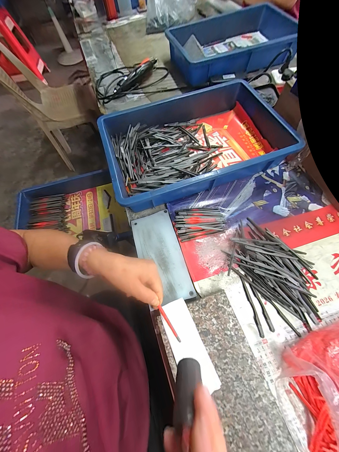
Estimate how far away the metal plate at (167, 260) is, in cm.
33.3
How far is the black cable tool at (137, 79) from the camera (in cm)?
57.2
